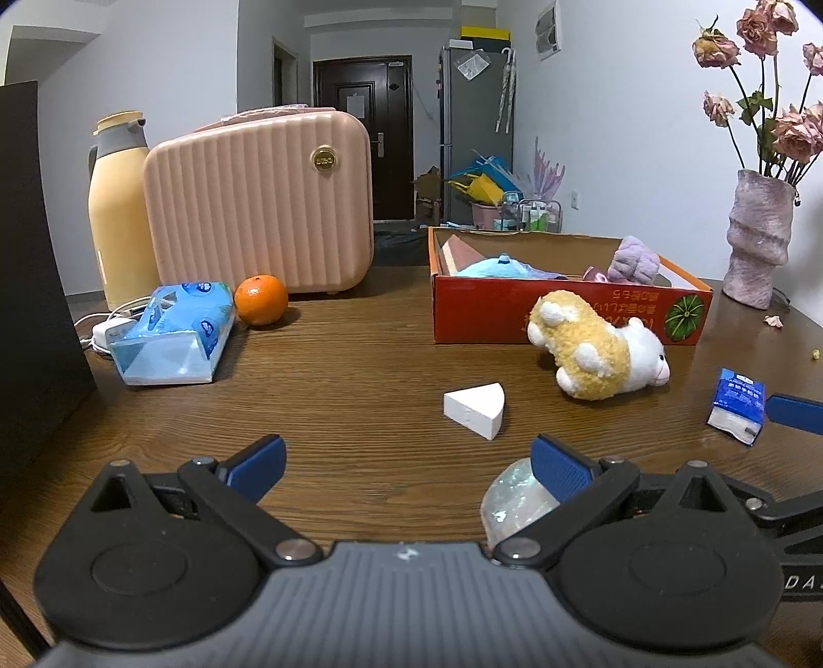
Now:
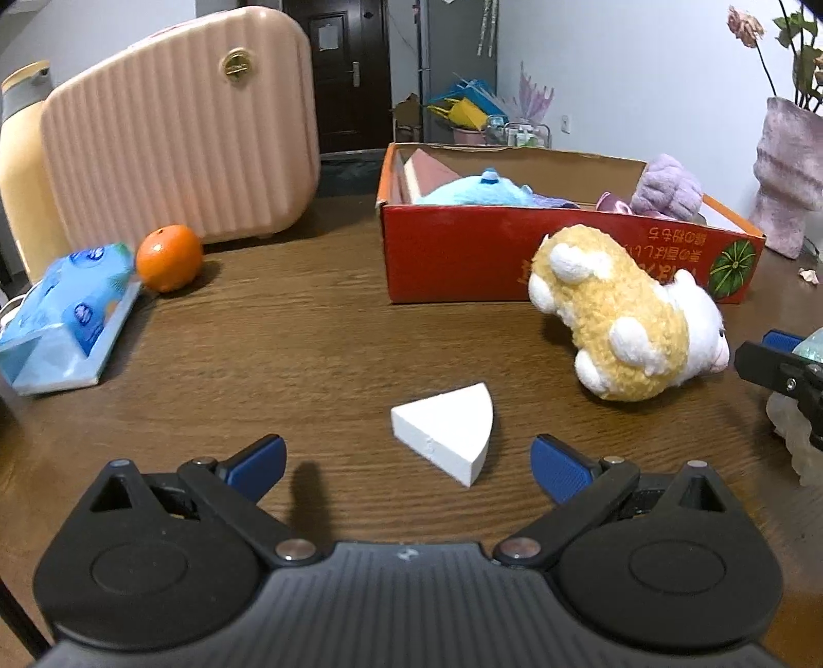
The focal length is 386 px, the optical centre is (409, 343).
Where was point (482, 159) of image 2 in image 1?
[498, 241]
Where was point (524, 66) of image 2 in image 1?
[538, 143]
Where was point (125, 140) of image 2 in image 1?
[225, 201]
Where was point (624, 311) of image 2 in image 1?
[583, 339]
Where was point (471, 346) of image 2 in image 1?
[489, 369]
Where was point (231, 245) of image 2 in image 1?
[306, 296]
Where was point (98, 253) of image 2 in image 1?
[206, 287]
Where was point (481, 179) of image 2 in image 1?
[498, 260]
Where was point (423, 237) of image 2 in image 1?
[459, 297]
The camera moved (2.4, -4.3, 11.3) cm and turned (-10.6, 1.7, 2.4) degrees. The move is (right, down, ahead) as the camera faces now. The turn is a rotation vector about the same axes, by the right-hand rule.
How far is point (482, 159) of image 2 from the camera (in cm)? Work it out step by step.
Match in image 1: (498, 241)
Lens distortion: too large to triangulate
Depth ≈ 39.4 cm
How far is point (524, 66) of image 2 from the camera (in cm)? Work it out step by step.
Match in image 1: (538, 143)
Lens distortion: too large to triangulate
Depth ≈ 176.0 cm
